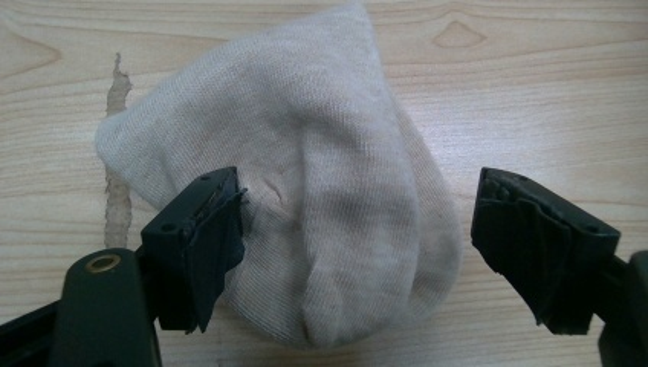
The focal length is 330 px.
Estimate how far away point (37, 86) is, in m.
0.110
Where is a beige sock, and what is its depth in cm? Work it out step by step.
Location: (280, 109)
Endpoints: (217, 50), (351, 340)
Apparent size = √((351 - 217)² + (340 - 50)²) = 319 px
True size ≈ 9.3 cm
Distance from the camera = focal length × true size / apparent size = 330 × 9.3 / 319 = 9.6 cm
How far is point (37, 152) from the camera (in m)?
0.108
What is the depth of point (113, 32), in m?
0.115
